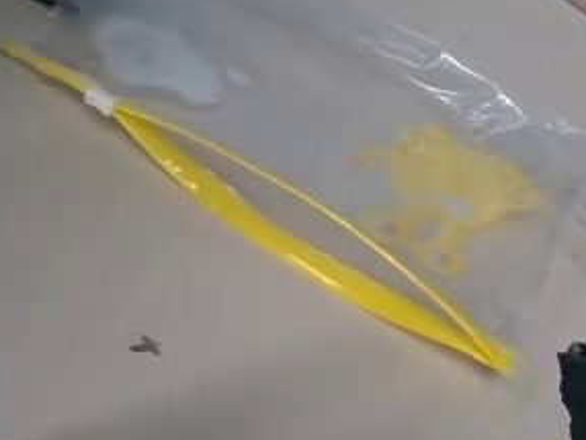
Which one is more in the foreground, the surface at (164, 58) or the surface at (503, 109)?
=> the surface at (164, 58)
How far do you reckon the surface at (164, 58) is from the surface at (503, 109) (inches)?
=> about 6.5 inches
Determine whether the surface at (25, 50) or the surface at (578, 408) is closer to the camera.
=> the surface at (578, 408)
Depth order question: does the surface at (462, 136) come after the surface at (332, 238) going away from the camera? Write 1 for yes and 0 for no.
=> 1
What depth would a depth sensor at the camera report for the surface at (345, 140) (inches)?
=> about 13.3 inches
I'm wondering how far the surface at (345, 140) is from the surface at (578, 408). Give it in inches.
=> about 9.7 inches
